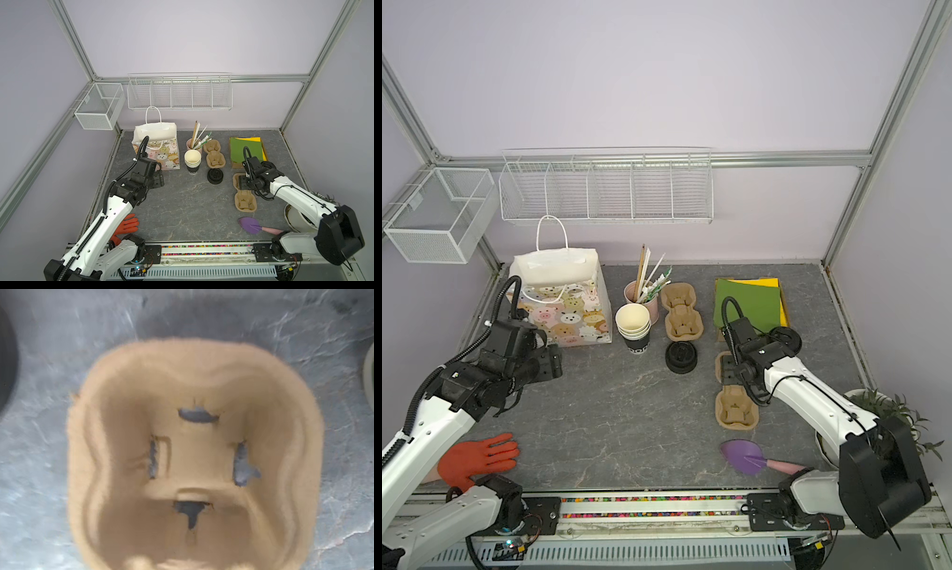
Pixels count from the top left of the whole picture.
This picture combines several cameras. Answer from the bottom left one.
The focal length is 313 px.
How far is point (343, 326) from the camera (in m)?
0.174
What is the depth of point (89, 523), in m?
0.133
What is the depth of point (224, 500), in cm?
17.4
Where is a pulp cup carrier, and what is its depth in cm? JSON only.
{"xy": [193, 457], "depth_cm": 17.2}
